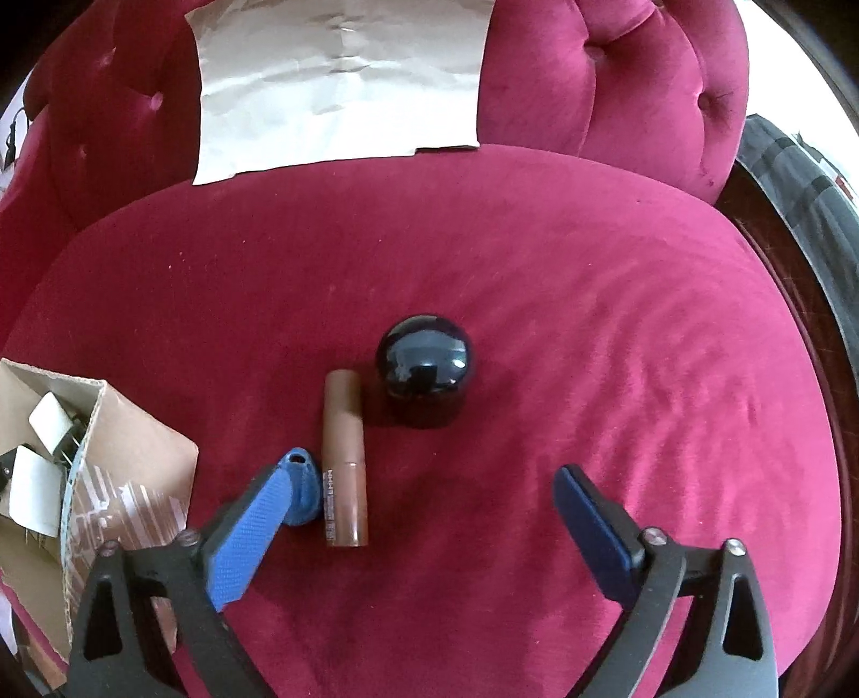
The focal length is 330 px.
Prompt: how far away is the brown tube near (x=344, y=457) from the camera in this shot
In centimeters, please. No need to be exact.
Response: 12 cm or so.

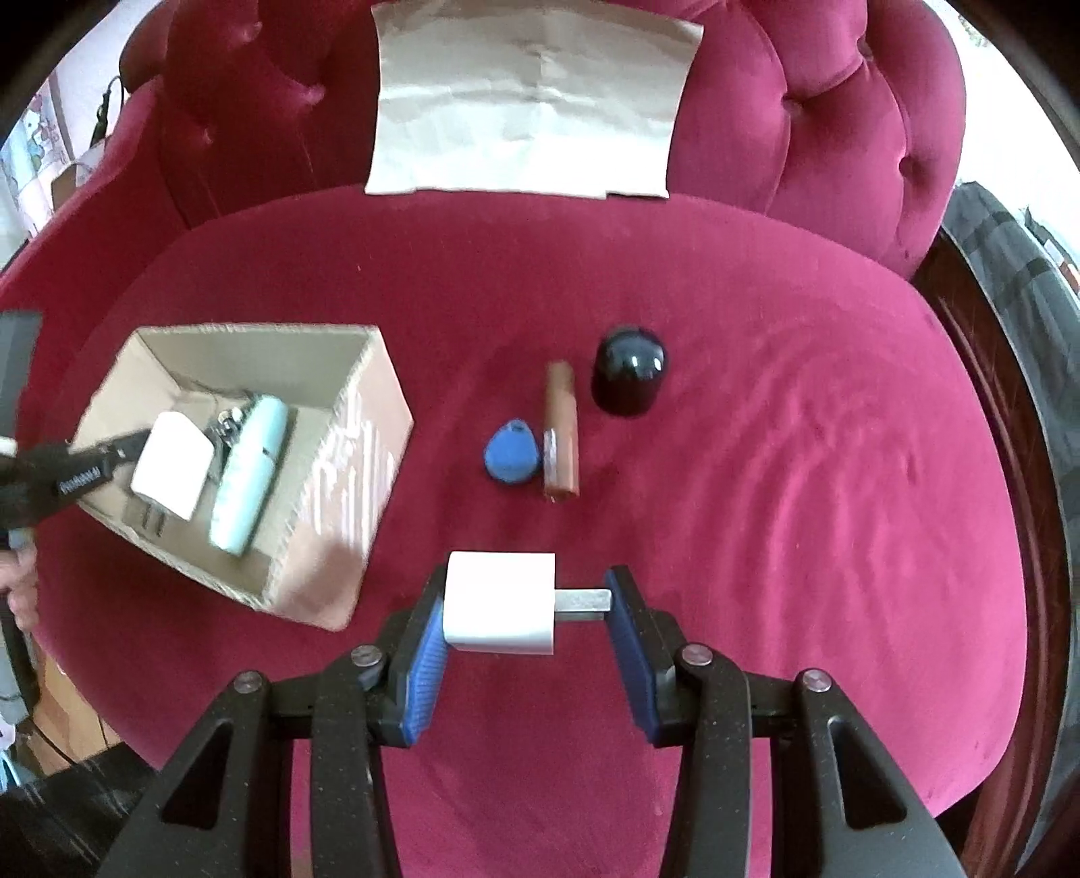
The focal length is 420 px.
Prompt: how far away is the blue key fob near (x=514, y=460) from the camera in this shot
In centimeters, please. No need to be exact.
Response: 21 cm or so.

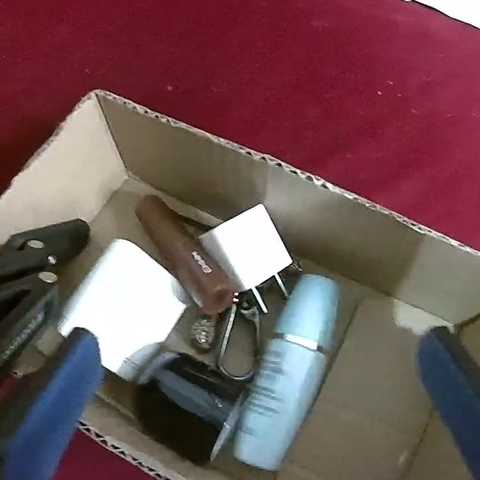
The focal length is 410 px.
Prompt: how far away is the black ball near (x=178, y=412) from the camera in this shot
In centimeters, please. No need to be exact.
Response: 14 cm or so.

